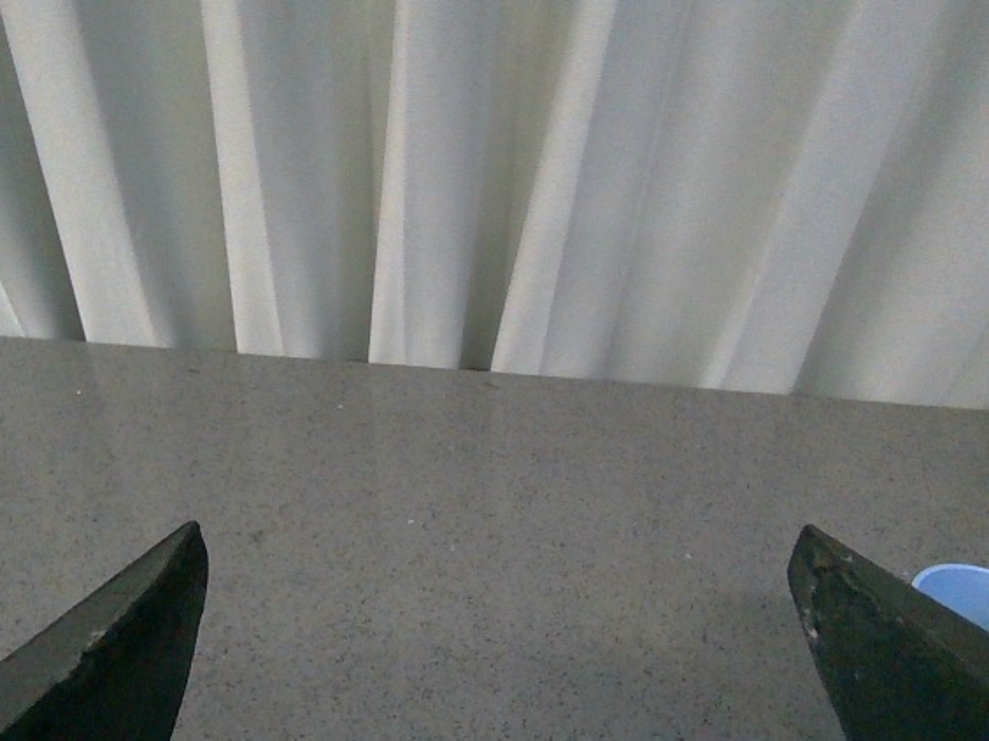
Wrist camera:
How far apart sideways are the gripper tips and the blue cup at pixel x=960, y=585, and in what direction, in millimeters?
Something like 241 millimeters to the right.
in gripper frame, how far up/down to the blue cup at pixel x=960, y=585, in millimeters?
You'd move 167 millimeters down.
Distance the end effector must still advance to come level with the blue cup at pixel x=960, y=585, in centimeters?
16.0 centimeters ahead.
